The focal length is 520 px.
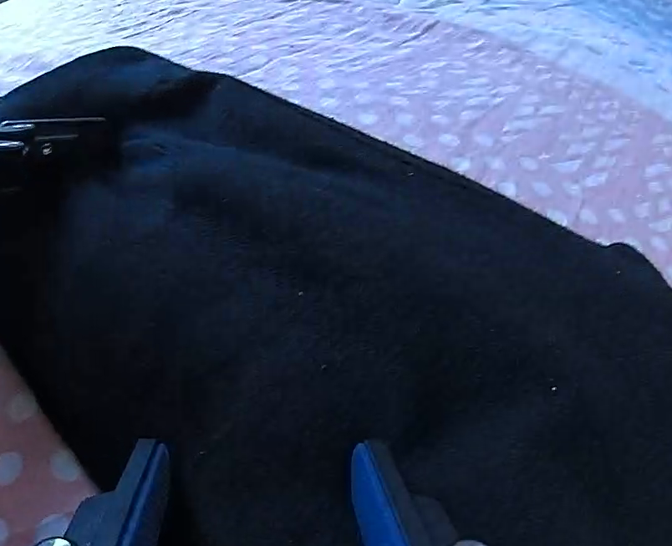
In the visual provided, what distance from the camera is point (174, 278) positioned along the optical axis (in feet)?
0.46

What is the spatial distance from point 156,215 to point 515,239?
0.12 m

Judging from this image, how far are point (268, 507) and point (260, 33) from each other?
273mm

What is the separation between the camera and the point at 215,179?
0.17 meters

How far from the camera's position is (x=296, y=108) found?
208 millimetres

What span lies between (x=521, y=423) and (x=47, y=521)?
0.12 meters

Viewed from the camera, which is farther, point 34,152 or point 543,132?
point 543,132

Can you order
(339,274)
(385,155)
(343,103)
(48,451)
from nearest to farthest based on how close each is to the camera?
(48,451) → (339,274) → (385,155) → (343,103)

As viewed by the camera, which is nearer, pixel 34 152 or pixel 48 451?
pixel 48 451

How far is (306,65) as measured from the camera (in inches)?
10.20

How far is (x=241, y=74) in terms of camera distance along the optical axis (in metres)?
0.24

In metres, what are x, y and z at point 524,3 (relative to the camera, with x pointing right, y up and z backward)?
(0.190, 0.259, -0.427)

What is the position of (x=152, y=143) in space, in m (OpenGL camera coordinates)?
(-0.068, 0.051, -0.184)

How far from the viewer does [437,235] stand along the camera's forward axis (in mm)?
162

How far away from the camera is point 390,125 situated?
8.81 inches

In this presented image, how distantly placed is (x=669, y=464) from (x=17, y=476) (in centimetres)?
17.7

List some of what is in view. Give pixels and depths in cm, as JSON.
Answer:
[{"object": "black pants", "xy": [415, 331], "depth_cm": 13.5}]

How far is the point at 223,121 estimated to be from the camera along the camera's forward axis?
19.8cm
